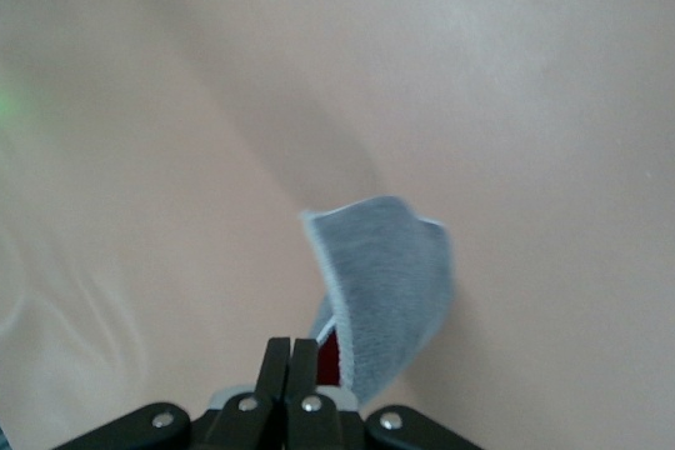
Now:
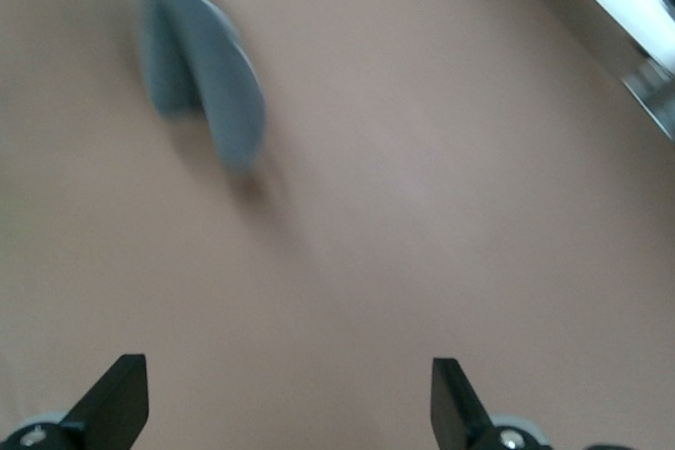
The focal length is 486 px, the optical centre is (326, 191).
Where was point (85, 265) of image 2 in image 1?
[115, 137]
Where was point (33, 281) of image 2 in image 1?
[69, 157]
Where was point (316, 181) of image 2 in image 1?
[346, 20]
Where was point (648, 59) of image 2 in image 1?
out of view
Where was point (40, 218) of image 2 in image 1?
[67, 92]
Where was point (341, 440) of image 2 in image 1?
hidden
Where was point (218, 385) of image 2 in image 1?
[254, 251]
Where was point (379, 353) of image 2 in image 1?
[424, 212]
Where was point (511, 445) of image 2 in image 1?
on the gripper
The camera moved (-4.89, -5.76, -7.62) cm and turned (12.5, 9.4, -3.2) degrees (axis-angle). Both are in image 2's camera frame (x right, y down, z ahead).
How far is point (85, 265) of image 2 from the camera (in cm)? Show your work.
Same point in image 1: (115, 137)
Lens distortion: small
Without the rotation = (115, 137) rotated by (-12.5, -9.4, 3.2) degrees = (13, 228)
Parallax in x = 13 − 85 = -72 px
Pixels from centre = 13 − 326 = -313 px
Depth = (focal length × move right − pixels from centre × move ahead) / parallax = (486 × (-4.89) − (-313) × (-7.62)) / (-72) = (-2376.54 − 2385.06) / (-72) = -4761.6 / (-72) = 66.1 cm
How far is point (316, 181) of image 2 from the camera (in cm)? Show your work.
Same point in image 1: (346, 20)
Lens distortion: small
Without the rotation = (346, 20) rotated by (-12.5, -9.4, 3.2) degrees = (273, 131)
Parallax in y = 131 − 181 = -50 px
Pixels from centre = 131 − 191 = -60 px
Depth = (focal length × move down − pixels from centre × move ahead) / parallax = (486 × (-5.76) − (-60) × (-7.62)) / (-50) = (-2799.36 − 457.2) / (-50) = -3256.56 / (-50) = 65.1 cm
